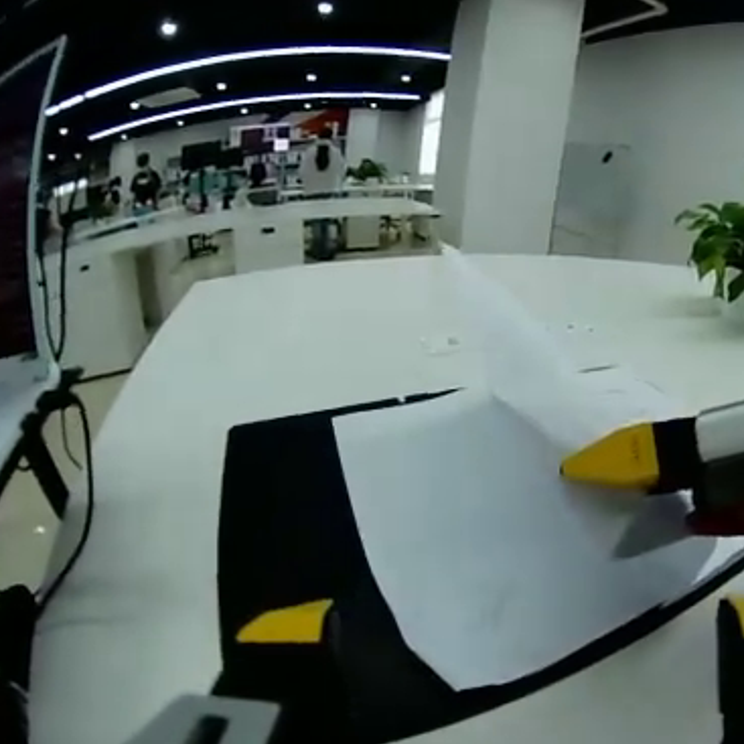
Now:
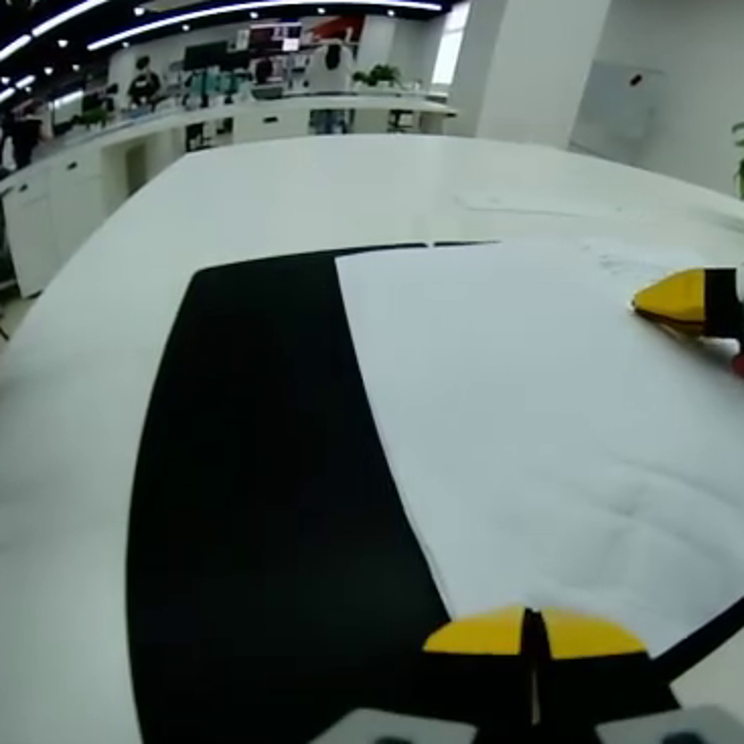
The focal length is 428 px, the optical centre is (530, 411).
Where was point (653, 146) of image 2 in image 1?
[630, 223]
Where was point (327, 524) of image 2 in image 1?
[339, 608]
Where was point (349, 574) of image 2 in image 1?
[352, 634]
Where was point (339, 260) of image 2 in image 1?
[335, 421]
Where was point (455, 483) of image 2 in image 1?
[411, 584]
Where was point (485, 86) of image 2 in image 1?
[465, 185]
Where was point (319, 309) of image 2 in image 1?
[324, 466]
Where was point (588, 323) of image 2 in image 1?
[513, 461]
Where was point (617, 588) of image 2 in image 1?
[503, 642]
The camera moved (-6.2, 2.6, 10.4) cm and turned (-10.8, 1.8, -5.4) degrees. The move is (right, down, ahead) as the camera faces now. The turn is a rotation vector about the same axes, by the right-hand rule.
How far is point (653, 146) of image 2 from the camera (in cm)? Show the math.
Match in image 1: (630, 223)
Lens distortion: too large to triangulate
Depth by eye ≈ 265.2 cm
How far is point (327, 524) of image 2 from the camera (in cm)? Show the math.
Match in image 1: (339, 608)
Lens distortion: too large to triangulate
Depth by eye ≈ 13.1 cm
